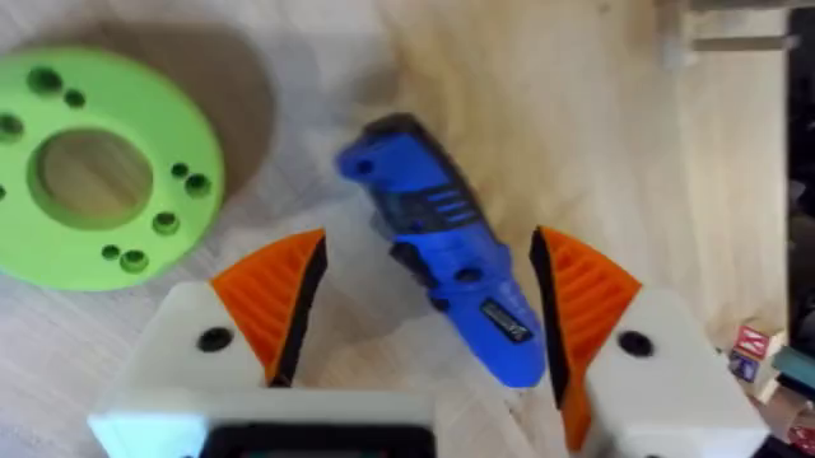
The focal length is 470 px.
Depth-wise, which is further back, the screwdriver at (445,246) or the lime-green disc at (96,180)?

The screwdriver.

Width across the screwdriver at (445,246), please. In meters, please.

0.046 m.

